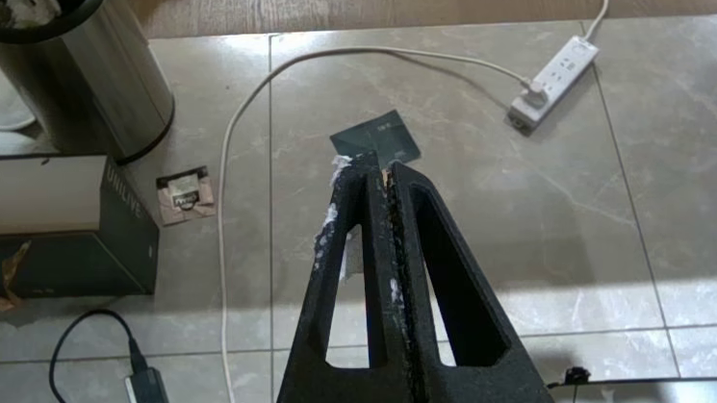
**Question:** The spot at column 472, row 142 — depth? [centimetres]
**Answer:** 113.1cm

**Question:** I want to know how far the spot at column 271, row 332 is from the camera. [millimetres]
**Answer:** 976mm

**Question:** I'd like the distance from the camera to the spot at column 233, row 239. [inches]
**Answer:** 41.0in

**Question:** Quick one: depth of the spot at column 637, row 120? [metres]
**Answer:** 1.158m

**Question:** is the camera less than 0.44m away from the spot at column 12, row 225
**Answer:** no

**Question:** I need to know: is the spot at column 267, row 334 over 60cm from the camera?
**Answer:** yes

